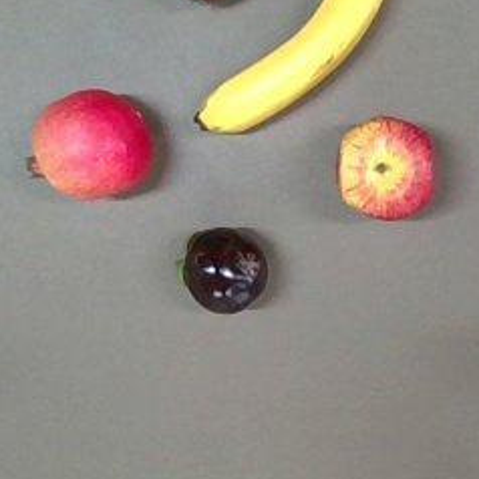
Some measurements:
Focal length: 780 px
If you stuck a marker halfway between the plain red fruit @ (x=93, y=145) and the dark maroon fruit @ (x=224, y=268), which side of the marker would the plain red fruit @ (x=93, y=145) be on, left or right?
left
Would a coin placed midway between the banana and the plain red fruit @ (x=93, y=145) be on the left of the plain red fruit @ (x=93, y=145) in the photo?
no
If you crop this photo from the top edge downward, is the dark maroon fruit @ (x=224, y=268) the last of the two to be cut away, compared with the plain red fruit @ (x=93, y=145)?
yes
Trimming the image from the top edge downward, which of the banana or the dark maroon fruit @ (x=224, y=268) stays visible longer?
the dark maroon fruit
